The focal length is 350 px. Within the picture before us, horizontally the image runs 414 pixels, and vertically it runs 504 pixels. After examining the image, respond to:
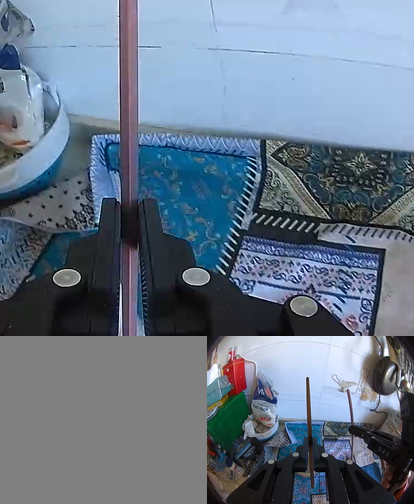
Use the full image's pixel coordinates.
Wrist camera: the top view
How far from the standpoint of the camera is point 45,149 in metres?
0.411

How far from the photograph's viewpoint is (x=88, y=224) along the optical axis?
43.3cm

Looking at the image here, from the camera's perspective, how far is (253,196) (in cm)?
43.8

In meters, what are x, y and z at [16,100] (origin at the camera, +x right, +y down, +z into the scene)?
(-0.222, -0.078, 0.356)

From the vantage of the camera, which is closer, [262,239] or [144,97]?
[262,239]

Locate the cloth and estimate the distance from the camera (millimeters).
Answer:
(302, 259), 370 millimeters

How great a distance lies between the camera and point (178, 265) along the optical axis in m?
0.091

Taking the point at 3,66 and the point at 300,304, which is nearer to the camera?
the point at 300,304

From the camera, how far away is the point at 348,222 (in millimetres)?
391

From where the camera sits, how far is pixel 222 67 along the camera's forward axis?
0.368 meters

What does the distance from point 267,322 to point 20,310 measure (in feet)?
0.181

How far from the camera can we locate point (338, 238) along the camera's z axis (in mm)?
379

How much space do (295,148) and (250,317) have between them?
346 mm

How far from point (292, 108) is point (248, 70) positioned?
66 mm

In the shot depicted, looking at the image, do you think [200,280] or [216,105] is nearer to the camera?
[200,280]

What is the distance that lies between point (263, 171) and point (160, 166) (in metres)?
0.145

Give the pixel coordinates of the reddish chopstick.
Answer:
(129, 90)

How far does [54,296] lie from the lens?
69mm

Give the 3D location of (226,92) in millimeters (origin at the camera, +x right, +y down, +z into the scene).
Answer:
(24, -86, 394)
